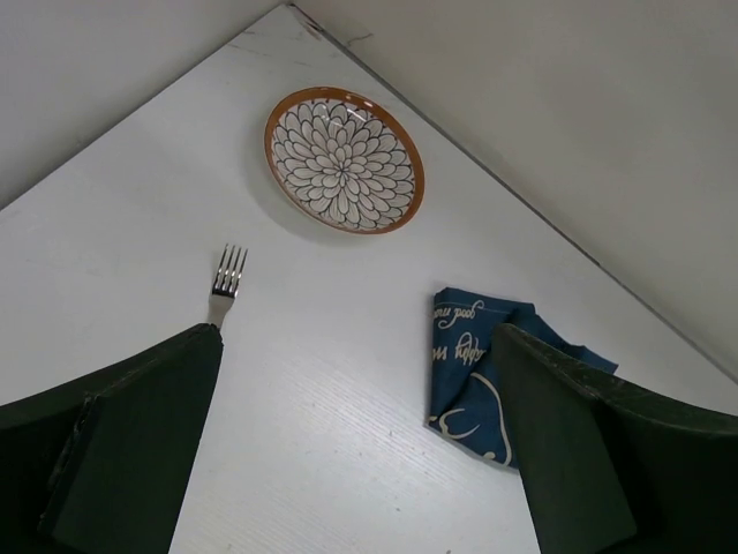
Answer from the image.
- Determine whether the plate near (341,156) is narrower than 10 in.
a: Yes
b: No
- a
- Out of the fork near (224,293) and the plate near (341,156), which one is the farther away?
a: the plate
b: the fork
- a
